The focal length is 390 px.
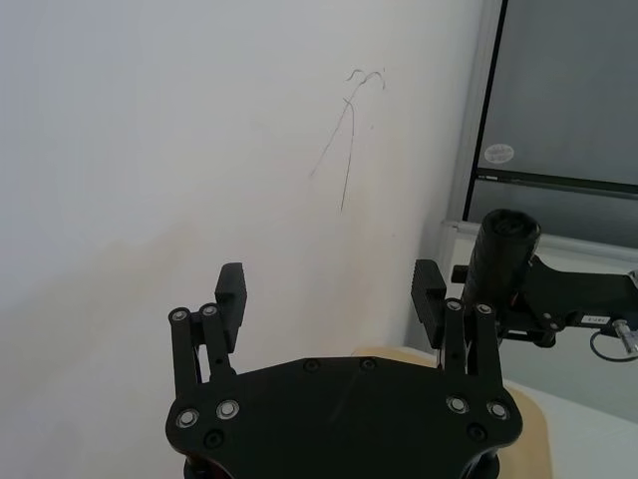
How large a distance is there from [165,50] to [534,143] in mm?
1205

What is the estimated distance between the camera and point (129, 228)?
8.10 inches

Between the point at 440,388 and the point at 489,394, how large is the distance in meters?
0.014

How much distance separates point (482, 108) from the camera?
118.4 centimetres

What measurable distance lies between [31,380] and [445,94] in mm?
881

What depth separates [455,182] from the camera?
120.9 cm

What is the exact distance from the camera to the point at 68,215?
173 millimetres

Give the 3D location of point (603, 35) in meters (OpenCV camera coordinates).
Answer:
(0.752, -0.541, 1.025)

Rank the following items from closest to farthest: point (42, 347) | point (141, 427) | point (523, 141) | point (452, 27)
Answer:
point (42, 347) → point (141, 427) → point (452, 27) → point (523, 141)

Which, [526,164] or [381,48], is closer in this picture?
[381,48]

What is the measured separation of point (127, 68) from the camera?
189mm

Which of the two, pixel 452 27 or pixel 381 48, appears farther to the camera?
pixel 452 27

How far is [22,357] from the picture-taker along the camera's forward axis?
168 millimetres

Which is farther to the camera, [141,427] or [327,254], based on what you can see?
[327,254]

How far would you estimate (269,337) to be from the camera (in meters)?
0.371

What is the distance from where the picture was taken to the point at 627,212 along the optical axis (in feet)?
3.549

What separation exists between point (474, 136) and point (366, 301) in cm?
76.1

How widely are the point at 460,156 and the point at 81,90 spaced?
114.9 centimetres

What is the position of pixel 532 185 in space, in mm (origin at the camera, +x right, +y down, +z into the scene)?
(650, -168, 1179)

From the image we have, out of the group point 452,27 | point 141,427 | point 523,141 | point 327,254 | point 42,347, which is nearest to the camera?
point 42,347

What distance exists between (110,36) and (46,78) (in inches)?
1.53

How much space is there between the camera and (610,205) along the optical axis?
109.8 cm

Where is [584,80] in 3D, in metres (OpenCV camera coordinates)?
(0.730, -0.439, 1.063)
